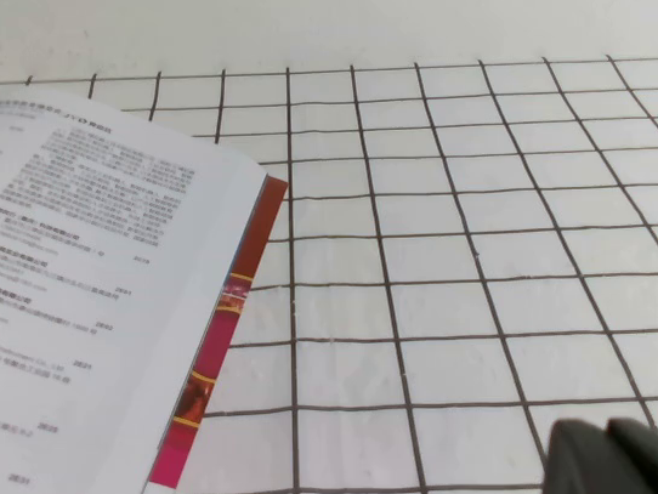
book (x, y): 56,321
